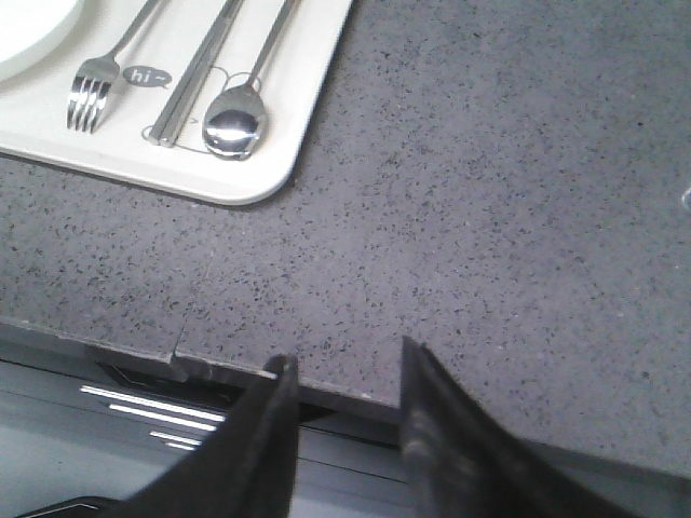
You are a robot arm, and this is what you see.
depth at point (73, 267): 28.2 centimetres
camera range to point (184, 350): 26.4 centimetres
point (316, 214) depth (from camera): 30.6 centimetres
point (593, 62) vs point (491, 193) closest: point (491, 193)
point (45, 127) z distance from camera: 32.2 centimetres
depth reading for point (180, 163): 31.7 centimetres
